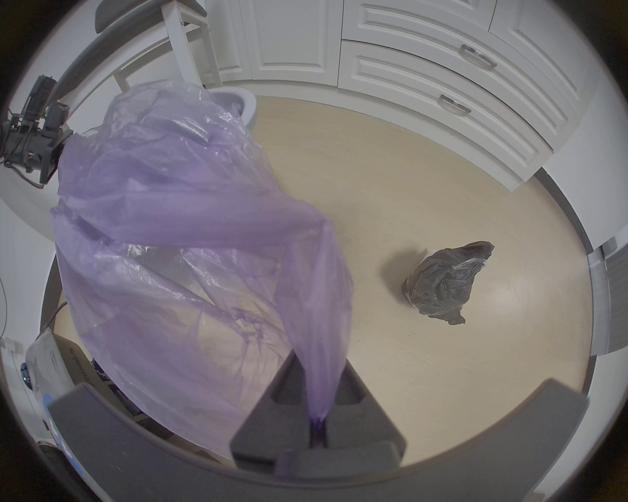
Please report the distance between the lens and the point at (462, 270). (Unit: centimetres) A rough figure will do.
14 cm
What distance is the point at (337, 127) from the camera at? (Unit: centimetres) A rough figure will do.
48 cm
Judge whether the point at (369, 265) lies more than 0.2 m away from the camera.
yes
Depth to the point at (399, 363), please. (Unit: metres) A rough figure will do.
0.24 m
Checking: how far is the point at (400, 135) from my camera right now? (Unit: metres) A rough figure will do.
0.48 m
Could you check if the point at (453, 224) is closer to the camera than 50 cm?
yes
